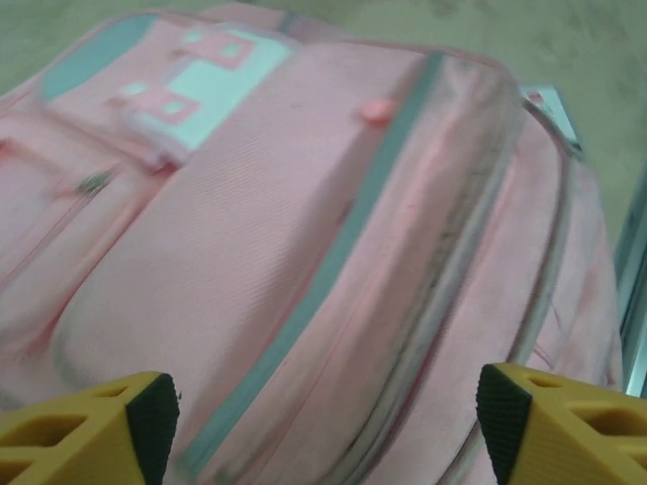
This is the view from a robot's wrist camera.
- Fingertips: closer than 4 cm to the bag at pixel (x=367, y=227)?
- no
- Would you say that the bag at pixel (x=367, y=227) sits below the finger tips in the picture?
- no
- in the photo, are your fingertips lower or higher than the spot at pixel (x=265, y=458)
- higher
